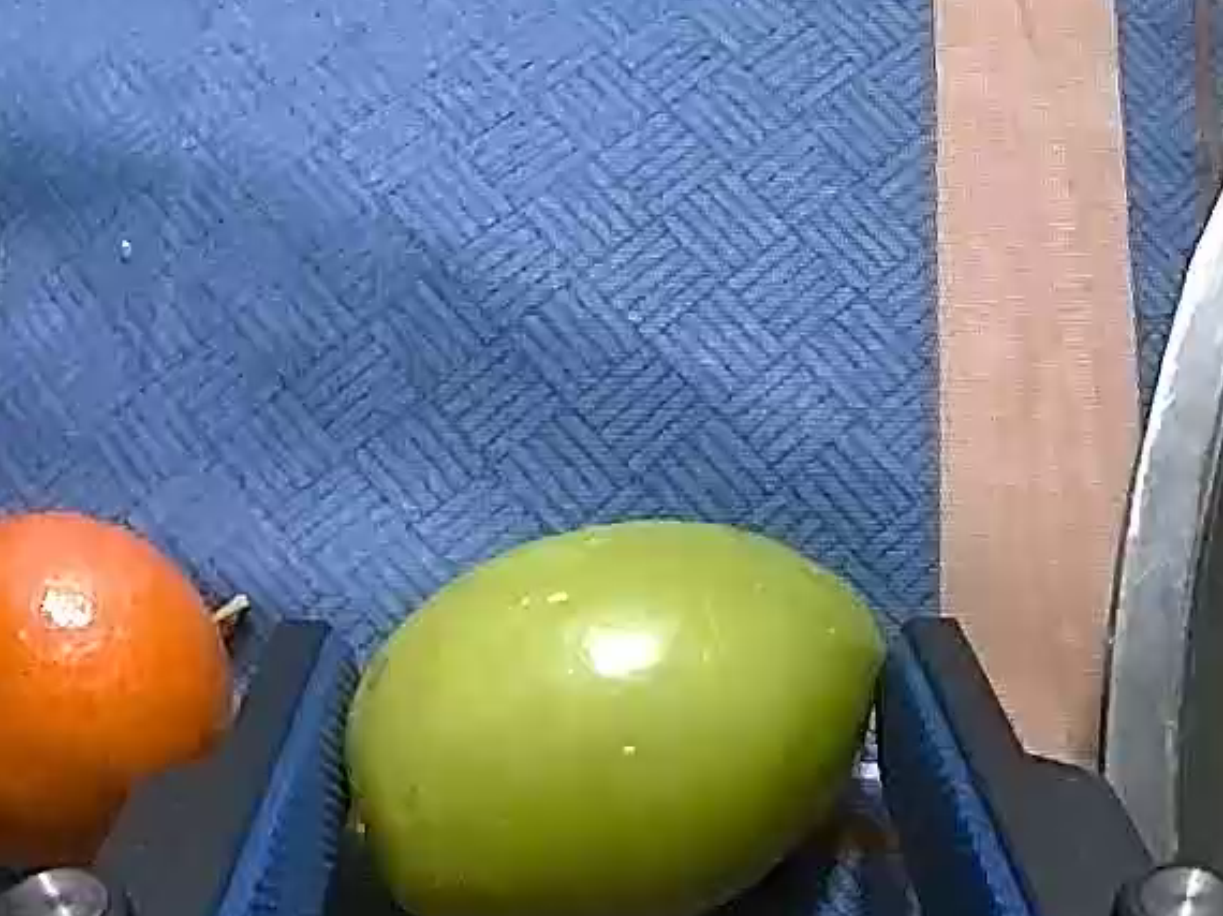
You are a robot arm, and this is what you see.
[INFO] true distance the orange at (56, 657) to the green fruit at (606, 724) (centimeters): 5.1
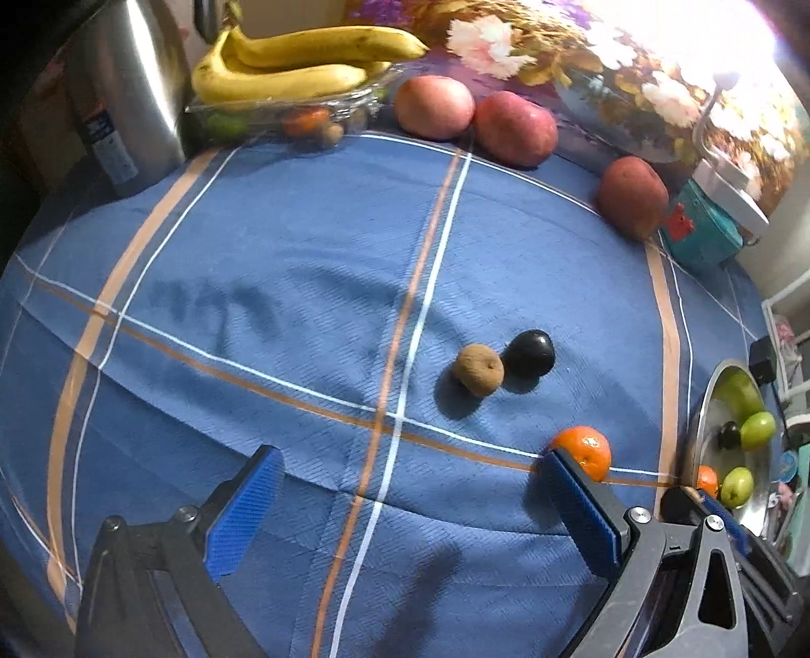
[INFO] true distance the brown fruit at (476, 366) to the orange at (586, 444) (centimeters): 7.0
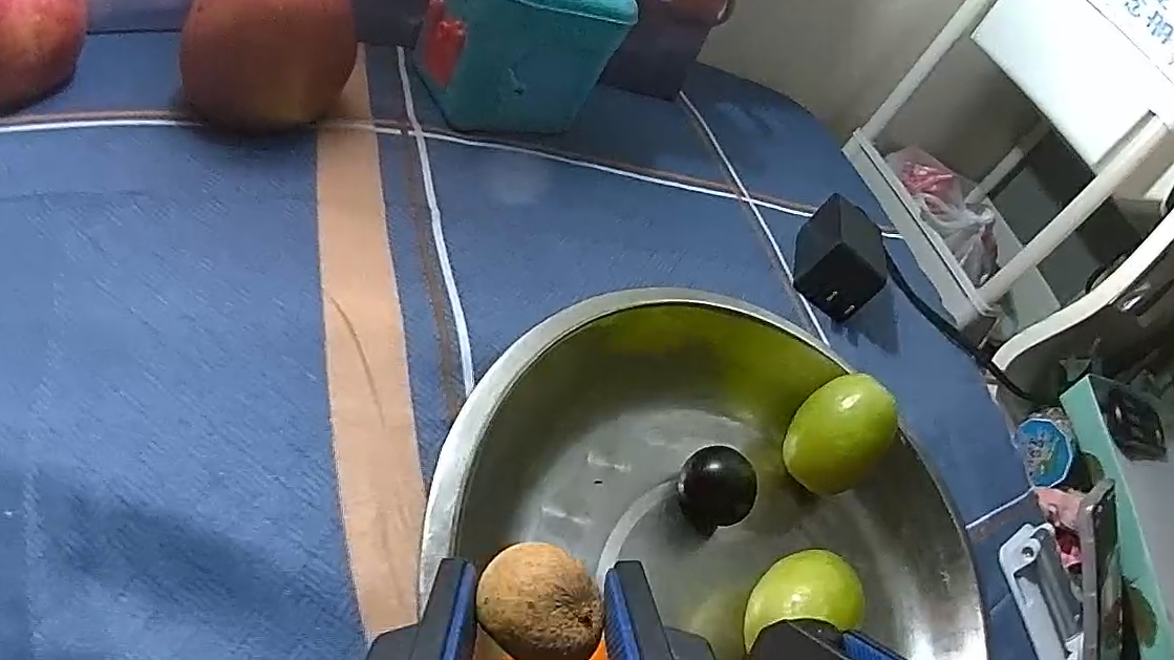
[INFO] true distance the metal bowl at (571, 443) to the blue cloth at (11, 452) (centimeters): 17.8
